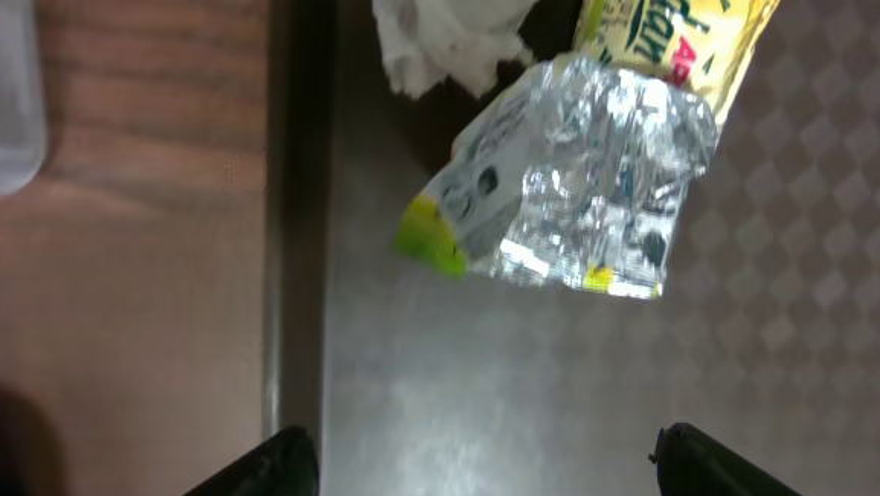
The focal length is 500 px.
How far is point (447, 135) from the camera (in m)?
0.15
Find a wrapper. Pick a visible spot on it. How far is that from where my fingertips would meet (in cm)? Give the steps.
Where the fingertips would meet: at (479, 451), depth ≈ 9.5 cm
Wrapper: at (546, 208), depth ≈ 12.0 cm
Forward = object depth - fingertip depth = 12.0 - 9.5 = 2.5 cm
Right of the fingertips ≈ 1.6 cm
Down from the fingertips ≈ -5.0 cm
Distance = sqrt(forward^2 + right^2 + down^2) = sqrt(2.5^2 + 1.6^2 + (-5.0)^2) = 5.8 cm
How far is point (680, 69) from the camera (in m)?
0.12
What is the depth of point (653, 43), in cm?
11.9
